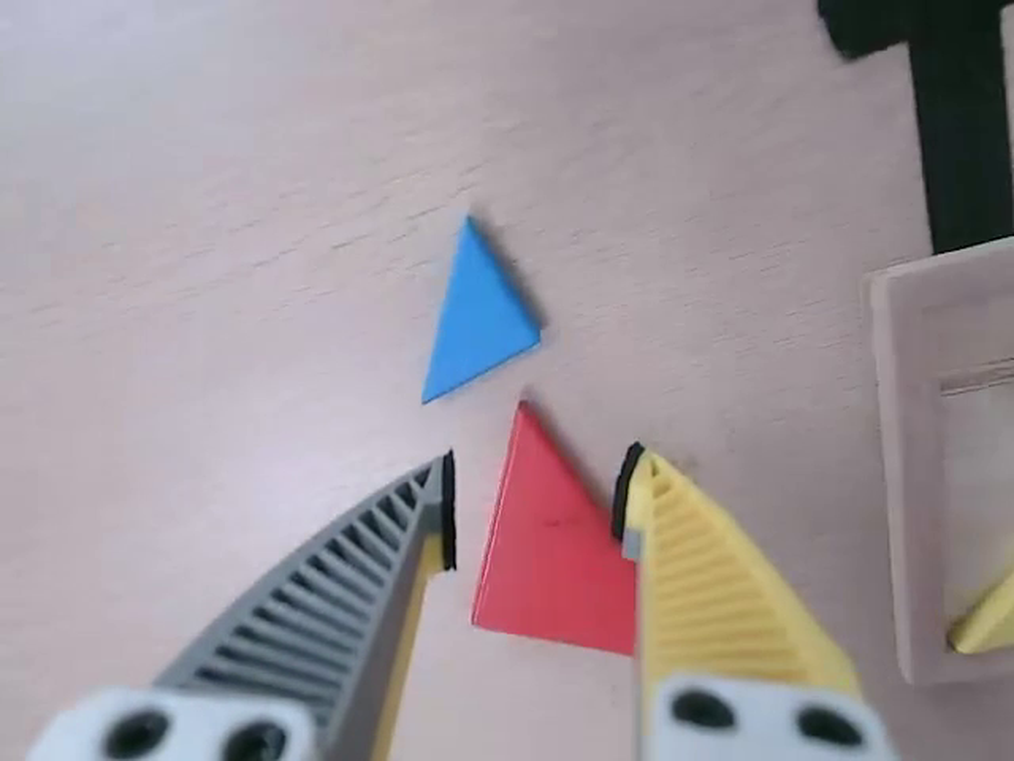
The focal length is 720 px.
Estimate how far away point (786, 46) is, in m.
0.151
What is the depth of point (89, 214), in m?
0.174
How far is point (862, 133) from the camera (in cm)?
15.8
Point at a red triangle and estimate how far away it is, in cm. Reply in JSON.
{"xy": [555, 538], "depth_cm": 19.3}
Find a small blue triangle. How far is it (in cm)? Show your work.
Location: (474, 317)
Endpoints: (441, 307), (540, 329)
Apparent size = √((540 - 441)² + (329 - 307)²) = 101 px
Physical size ≈ 2.5 cm
Depth = focal length · physical size / apparent size = 720 · 2.5 / 101 = 17.8 cm
